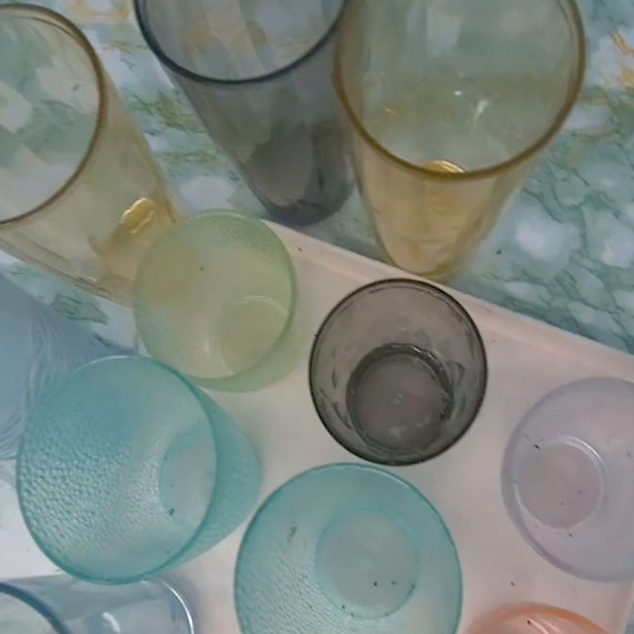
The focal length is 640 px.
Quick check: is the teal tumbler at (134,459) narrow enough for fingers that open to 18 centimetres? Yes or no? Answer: yes
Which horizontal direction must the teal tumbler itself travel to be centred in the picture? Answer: right
